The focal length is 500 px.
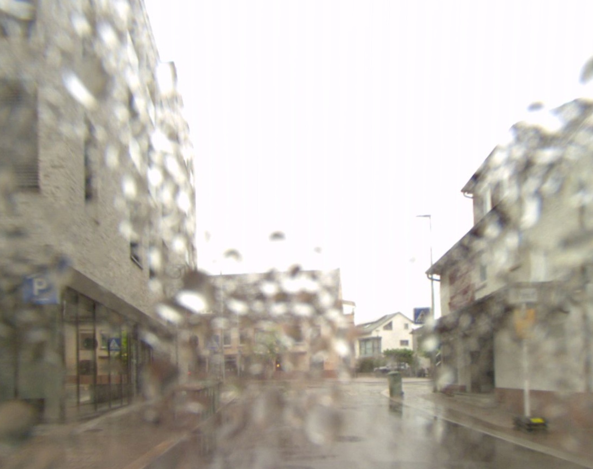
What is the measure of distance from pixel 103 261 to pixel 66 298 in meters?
1.76

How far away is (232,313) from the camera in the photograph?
54.9m

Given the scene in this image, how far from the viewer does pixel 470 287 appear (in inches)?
721

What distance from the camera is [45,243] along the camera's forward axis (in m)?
10.3

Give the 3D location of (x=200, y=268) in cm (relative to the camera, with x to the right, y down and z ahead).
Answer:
(-758, 278, 3924)

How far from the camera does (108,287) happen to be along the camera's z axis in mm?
13285

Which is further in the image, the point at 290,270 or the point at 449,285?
the point at 290,270

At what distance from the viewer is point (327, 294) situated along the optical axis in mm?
55568

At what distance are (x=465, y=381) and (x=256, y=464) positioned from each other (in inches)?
518

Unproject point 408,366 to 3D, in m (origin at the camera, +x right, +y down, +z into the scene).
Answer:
(14.04, 16.47, 60.89)

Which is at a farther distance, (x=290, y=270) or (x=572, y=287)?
(x=290, y=270)

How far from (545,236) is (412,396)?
10.6 m

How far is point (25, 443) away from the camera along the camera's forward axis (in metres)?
10.1

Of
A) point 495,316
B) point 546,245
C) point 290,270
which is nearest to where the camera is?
point 546,245

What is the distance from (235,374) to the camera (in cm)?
5211

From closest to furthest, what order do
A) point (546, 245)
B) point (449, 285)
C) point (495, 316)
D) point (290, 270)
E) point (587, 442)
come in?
point (587, 442) → point (546, 245) → point (495, 316) → point (449, 285) → point (290, 270)

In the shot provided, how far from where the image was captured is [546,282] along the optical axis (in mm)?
12283

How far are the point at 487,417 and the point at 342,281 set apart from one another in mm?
47169

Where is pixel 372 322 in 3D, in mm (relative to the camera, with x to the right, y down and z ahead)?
(12197, 14141, 79451)

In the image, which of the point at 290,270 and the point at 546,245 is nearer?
the point at 546,245

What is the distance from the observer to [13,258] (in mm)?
10180

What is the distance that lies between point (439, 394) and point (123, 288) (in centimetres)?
1369

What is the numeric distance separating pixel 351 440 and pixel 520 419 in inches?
222
